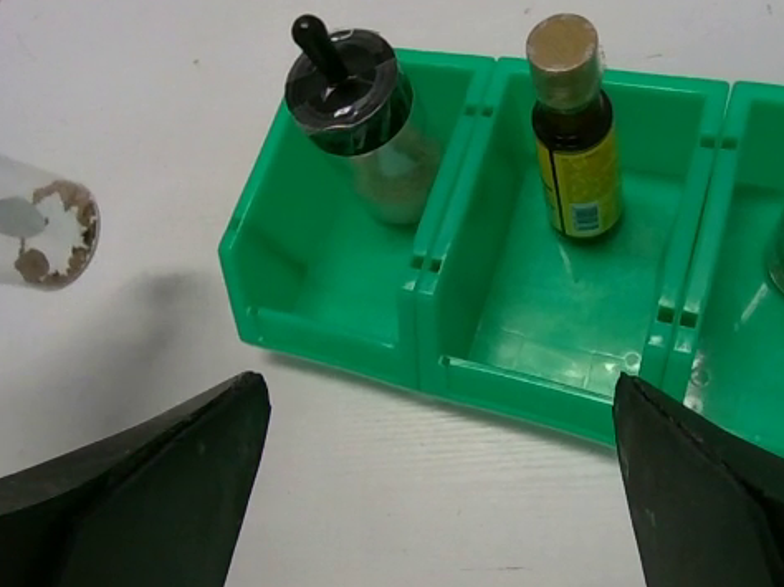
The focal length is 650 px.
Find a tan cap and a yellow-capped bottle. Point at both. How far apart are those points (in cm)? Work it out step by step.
Tan cap: pixel (563, 53), depth ≈ 24.7 cm
Yellow-capped bottle: pixel (571, 111), depth ≈ 27.1 cm
Gap across the image ≈ 1.6 cm
Depth gap = 27.1 − 24.7 = 2.4 cm
Total distance = √(gap across the image² + depth gap²) = √(1.6² + 2.4²) = 2.9 cm
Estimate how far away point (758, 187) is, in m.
0.35
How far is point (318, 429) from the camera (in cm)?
39.2
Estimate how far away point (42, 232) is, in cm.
33.3
